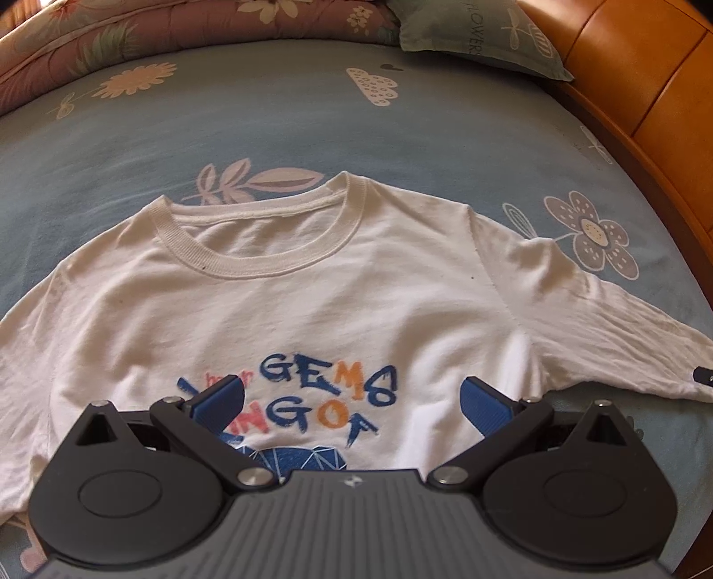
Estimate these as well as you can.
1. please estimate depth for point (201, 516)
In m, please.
The camera is 0.045 m from point (201, 516).
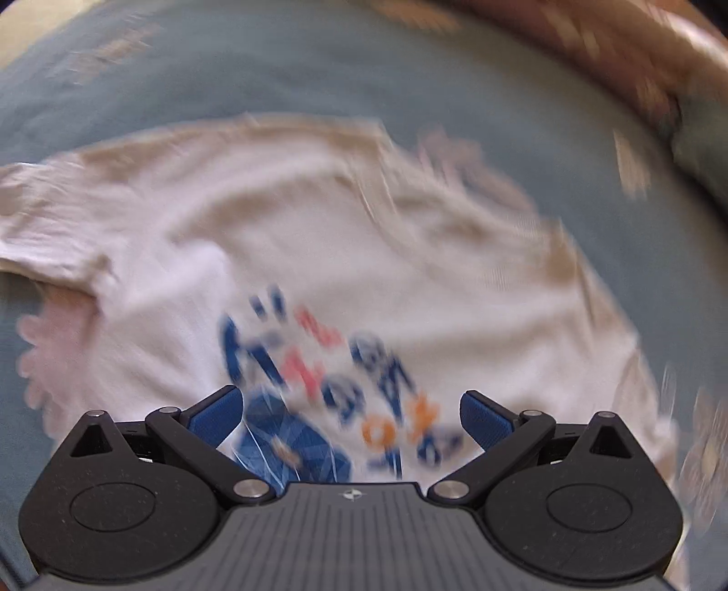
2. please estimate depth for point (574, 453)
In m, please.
The camera is 0.061 m from point (574, 453).
